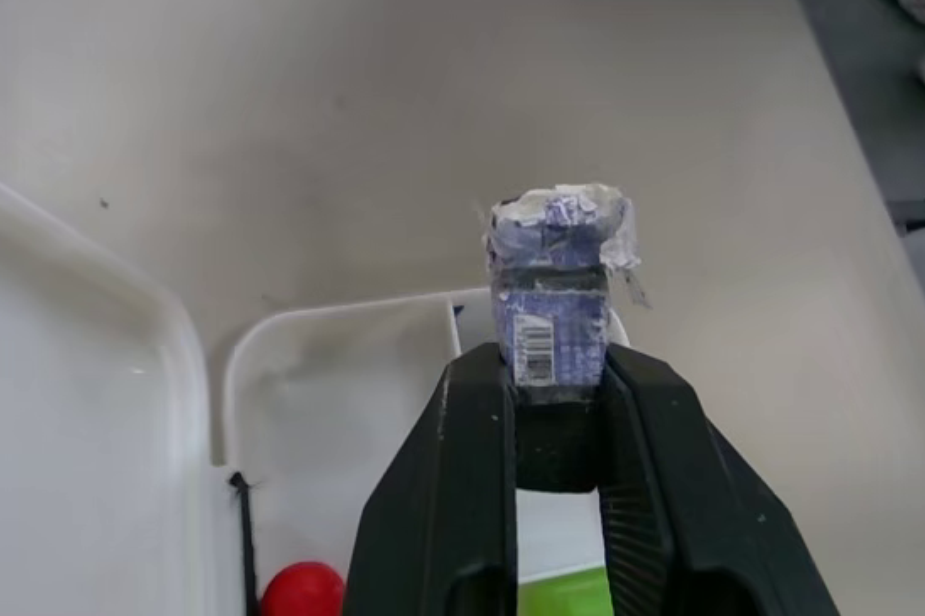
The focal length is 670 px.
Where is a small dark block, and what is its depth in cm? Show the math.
Position in the image: (552, 311)
Opposite edges: (554, 188), (576, 396)
Size in pixels = √((576 - 554)² + (396 - 188)²) = 209 px
Actual size ≈ 2.8 cm
Distance from the camera = focal length × actual size / size in pixels = 670 × 2.8 / 209 = 9.0 cm
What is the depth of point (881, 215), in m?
0.21
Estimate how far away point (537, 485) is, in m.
0.09
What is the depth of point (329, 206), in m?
0.18
